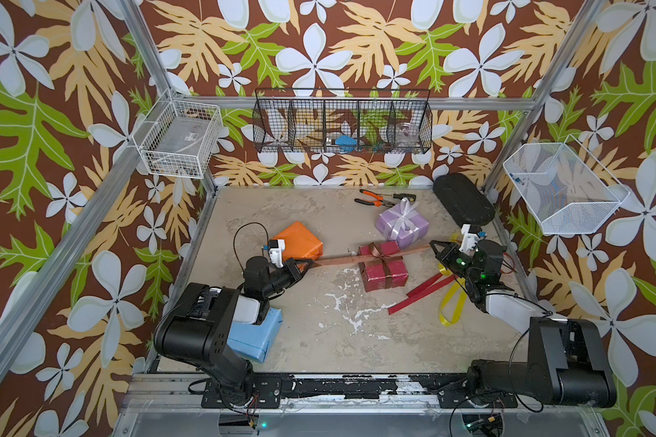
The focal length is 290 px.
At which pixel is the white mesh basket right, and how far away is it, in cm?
(569, 192), 82.6 cm
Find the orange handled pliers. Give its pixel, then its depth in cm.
(380, 201), 116.1 cm
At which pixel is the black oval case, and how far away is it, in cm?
(471, 207), 108.9 cm
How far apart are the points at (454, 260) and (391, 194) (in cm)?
46.5
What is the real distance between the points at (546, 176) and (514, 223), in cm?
23.9
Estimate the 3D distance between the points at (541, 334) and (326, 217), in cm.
79.8
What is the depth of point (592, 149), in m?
0.75
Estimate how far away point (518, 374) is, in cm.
53.5
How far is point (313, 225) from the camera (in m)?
1.12
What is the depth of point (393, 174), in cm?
122.9
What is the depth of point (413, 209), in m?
1.05
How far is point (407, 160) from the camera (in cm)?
116.8
